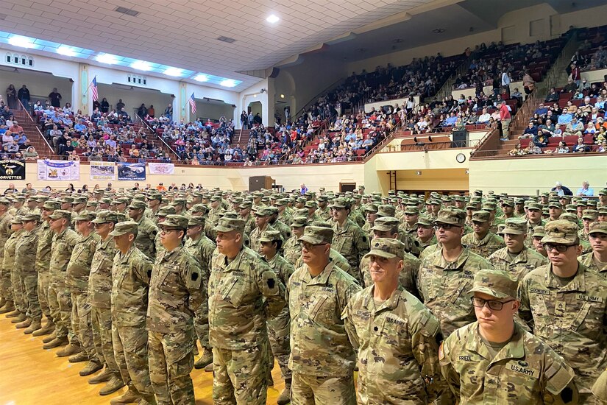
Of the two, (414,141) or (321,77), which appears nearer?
(414,141)

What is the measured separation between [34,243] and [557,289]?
6.68m

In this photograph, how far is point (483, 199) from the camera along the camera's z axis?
8.90 m

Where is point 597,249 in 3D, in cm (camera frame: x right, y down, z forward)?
(232, 37, 336)

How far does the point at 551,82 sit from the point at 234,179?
54.0ft

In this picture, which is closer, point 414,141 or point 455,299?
point 455,299

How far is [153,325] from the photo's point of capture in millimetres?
3615

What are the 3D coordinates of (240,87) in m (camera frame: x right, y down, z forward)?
(-4.62, -8.45, 31.47)

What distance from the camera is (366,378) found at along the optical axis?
2.51 metres

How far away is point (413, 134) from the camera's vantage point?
18.0 m

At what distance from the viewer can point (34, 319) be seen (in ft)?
20.9

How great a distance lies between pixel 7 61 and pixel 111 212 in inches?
918

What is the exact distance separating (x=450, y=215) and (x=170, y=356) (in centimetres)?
261

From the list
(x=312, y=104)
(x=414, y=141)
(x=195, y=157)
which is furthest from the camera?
(x=312, y=104)

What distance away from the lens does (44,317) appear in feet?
23.1

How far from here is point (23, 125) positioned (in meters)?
20.2

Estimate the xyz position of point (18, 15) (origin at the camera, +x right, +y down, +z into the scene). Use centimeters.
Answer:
(-1211, -794, 1806)

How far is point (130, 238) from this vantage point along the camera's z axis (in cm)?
406

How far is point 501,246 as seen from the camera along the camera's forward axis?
4.70 metres

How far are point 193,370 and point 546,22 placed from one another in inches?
1003

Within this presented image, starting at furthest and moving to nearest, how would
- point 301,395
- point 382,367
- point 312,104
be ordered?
point 312,104 > point 301,395 > point 382,367

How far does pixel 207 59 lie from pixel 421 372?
82.1 feet
